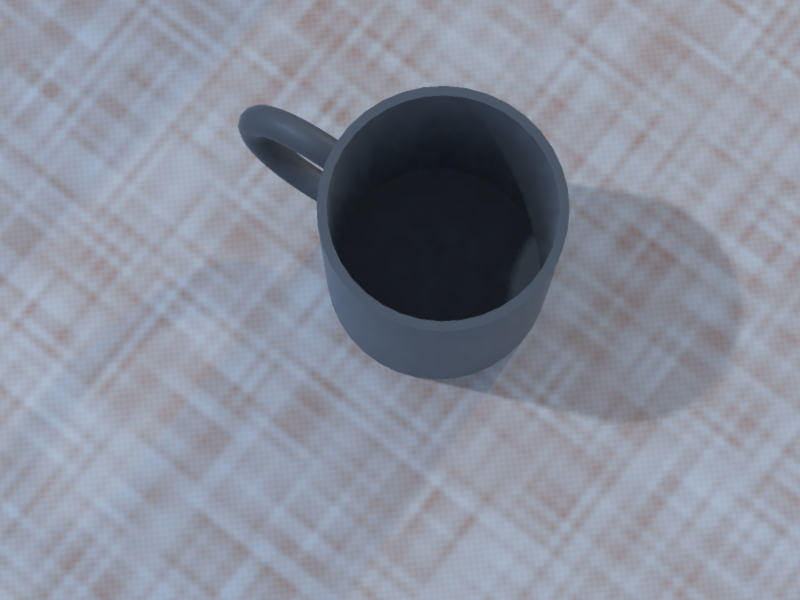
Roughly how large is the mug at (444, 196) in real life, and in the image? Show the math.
True size ≈ 7.5 cm
Opposite edges: (324, 261), (547, 141)
Size in pixels = √((547 − 324)² + (261 − 141)²) = 253 px
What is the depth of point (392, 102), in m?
0.595
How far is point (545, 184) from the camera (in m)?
0.612
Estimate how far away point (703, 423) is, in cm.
66.3
